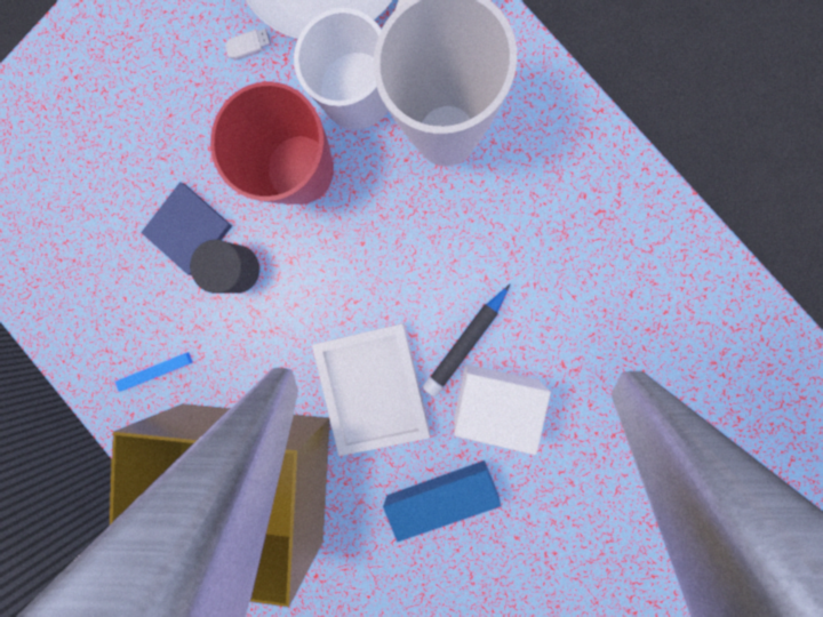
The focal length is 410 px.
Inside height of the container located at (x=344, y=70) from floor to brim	4.8 centimeters
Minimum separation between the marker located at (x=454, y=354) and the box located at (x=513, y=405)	0.4 centimeters
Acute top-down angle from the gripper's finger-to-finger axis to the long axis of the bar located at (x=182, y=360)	22 deg
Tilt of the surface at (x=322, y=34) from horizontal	87 deg
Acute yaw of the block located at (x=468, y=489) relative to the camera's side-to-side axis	22 deg
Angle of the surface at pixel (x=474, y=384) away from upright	90 deg
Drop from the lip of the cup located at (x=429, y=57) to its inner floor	11.5 centimeters
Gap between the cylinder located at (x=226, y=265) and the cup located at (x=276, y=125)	4.9 centimeters
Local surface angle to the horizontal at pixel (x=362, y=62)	0 deg
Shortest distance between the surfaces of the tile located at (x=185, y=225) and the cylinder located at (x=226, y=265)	0.6 centimeters
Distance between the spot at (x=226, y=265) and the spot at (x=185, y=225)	7.5 centimeters
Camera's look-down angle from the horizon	84 deg
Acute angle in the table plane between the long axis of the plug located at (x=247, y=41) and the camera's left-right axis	15 deg
